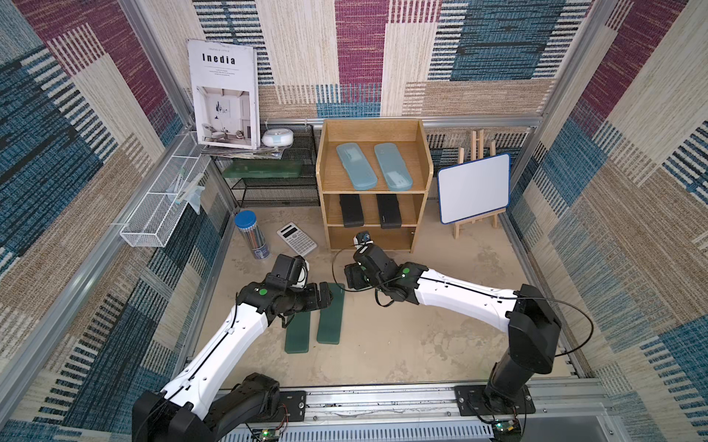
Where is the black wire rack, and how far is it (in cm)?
(246, 191), 118.3 cm
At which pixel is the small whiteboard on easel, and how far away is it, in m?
(467, 190), 1.005 m
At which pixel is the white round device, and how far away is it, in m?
(274, 137), 0.885 m
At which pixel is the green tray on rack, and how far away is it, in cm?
(238, 168), 100.9 cm
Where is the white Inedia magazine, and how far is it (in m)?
(225, 75), 0.772 m
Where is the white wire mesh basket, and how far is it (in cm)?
(153, 222), 71.9 cm
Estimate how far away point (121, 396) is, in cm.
67.0
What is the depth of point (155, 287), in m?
0.784
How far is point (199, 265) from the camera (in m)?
1.010
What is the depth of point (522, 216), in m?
1.125
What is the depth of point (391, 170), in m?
0.850
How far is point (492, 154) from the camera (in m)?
1.014
